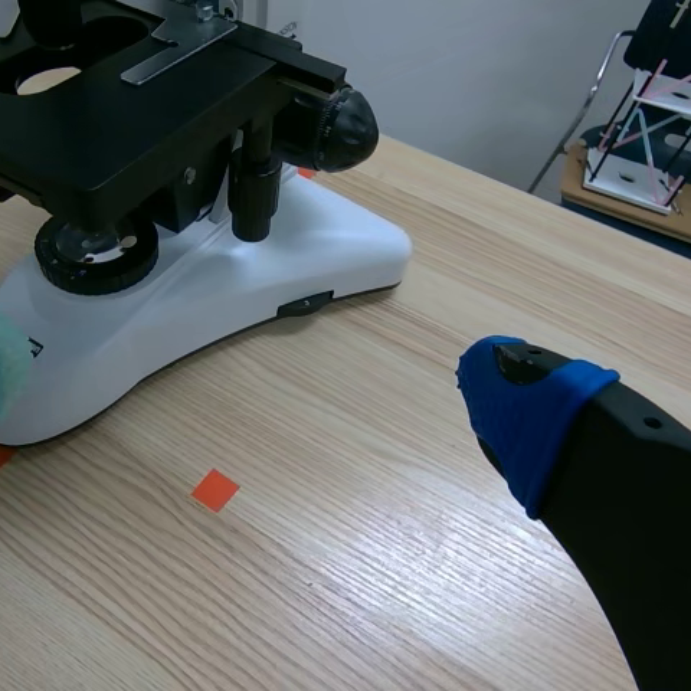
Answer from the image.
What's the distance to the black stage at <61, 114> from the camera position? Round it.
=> about 0.20 metres
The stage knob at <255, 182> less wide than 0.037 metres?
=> yes
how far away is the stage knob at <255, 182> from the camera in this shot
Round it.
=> about 0.28 metres
